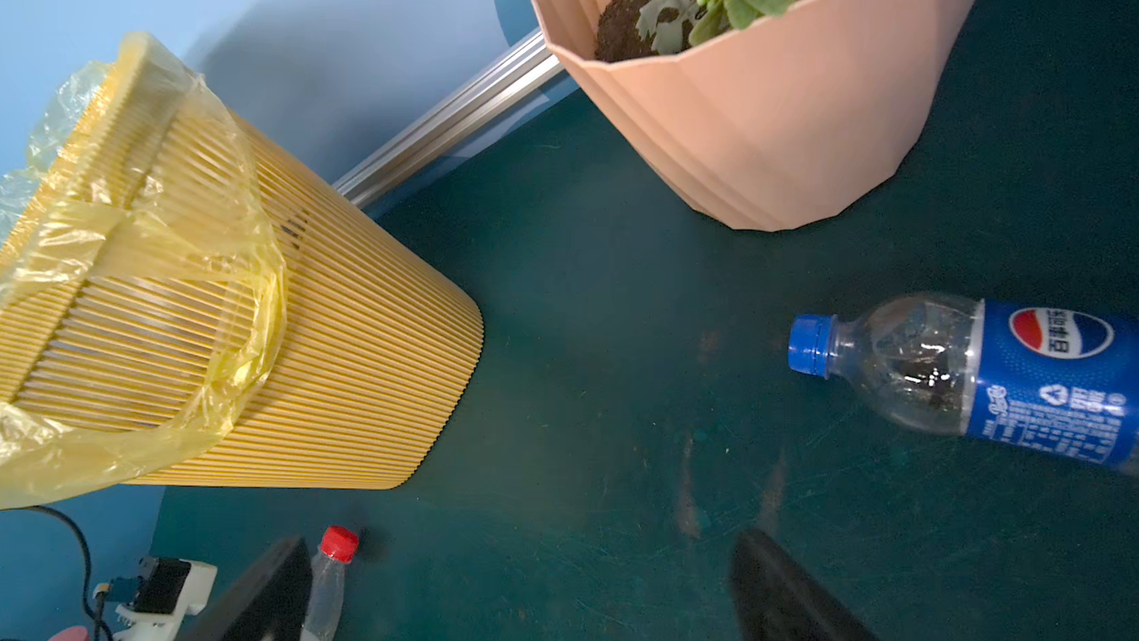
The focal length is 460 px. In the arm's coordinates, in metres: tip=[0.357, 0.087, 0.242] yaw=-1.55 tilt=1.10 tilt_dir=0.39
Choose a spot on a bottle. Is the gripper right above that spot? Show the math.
Bottle: pixel (1027, 376)
Going straight down, the gripper lands at: (737, 563)
Error right in the image ~ 0.132 m
Error up in the image ~ 0.056 m
Image right, in the arm's axes = (cos(yaw), sin(yaw)) = (cos(-1.55), sin(-1.55)) = (0.021, -1.000)
Image up, in the arm's axes = (-sin(yaw), cos(yaw)) = (1.000, 0.021)
Move = error right * image right + error up * image up = 0.132 * (0.021, -1.000) + 0.056 * (1.000, 0.021) = (0.059, -0.131) m
Goal = tip + move = (0.357, 0.087) + (0.059, -0.131) = (0.416, -0.044) m
Length of the move = sqrt(0.059**2 + (-0.131)**2) = 0.144 m
Lined up (within 0.02 m)? 0.144 >= 0.02, so no
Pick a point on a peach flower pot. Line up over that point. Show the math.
Peach flower pot: pixel (774, 122)
Going straight down, the gripper lands at: (737, 563)
Error right in the image ~ 0.081 m
Error up in the image ~ 0.158 m
Image right, in the arm's axes = (cos(yaw), sin(yaw)) = (cos(-1.55), sin(-1.55)) = (0.021, -1.000)
Image up, in the arm's axes = (-sin(yaw), cos(yaw)) = (1.000, 0.021)
Move = error right * image right + error up * image up = 0.081 * (0.021, -1.000) + 0.158 * (1.000, 0.021) = (0.160, -0.078) m
Goal = tip + move = (0.357, 0.087) + (0.160, -0.078) = (0.517, 0.009) m
Length of the move = sqrt(0.160**2 + (-0.078)**2) = 0.178 m
Already lined up (within 0.02 m)? 0.178 >= 0.02, so no
